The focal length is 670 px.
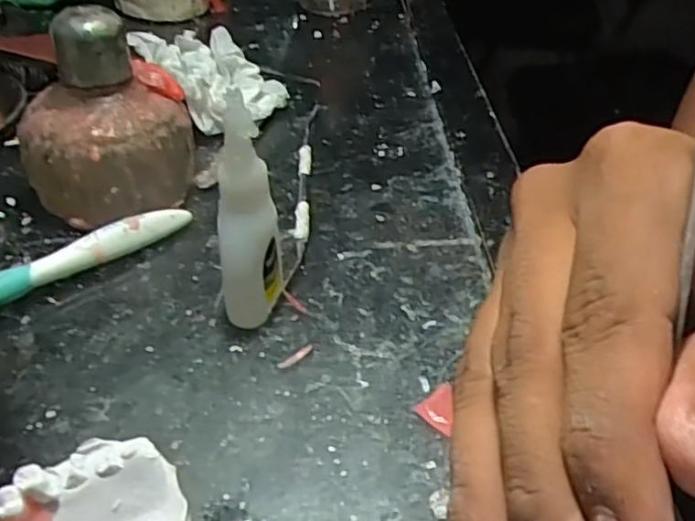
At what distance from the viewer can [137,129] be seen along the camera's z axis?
29.1cm

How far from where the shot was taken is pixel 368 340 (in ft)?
0.837

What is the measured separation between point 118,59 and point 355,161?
129 millimetres

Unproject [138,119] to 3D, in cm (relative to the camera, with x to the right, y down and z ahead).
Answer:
(-9.1, -6.1, 29.3)

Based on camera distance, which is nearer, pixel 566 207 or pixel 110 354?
pixel 566 207

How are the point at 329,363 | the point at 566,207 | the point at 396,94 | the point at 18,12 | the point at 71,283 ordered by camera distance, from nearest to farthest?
the point at 566,207 → the point at 329,363 → the point at 71,283 → the point at 396,94 → the point at 18,12

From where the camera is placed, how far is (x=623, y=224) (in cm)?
14.2

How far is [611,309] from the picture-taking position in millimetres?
130

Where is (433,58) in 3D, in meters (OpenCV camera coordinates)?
(0.062, -0.144, 0.481)

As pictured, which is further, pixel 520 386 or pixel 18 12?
pixel 18 12

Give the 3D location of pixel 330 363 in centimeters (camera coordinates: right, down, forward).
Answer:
(-0.6, 3.8, 24.7)

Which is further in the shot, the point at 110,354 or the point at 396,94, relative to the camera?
the point at 396,94

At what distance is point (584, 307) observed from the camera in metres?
0.135

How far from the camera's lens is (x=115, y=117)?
11.39 inches

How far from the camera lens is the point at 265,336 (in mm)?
256

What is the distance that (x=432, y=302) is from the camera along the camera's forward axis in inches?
10.74

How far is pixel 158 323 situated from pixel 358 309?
78 millimetres

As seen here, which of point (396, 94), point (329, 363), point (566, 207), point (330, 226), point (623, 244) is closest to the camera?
point (623, 244)

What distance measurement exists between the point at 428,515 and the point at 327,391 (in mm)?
56

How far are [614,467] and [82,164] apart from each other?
243 millimetres

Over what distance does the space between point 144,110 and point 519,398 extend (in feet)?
0.731

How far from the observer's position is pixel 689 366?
0.424ft

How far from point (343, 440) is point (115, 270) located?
0.130 m
